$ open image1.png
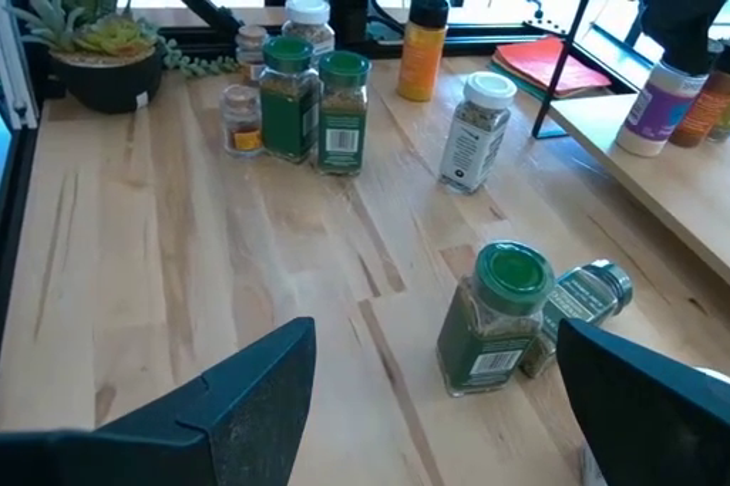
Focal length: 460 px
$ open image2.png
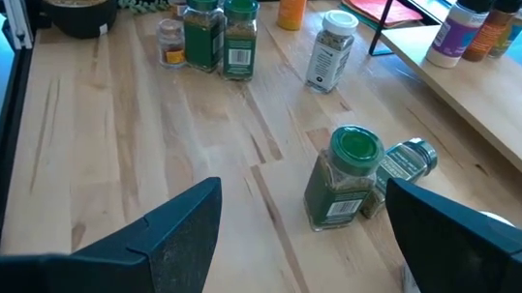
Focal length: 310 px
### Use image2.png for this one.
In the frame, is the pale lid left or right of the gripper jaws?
right

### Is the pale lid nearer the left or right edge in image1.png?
right

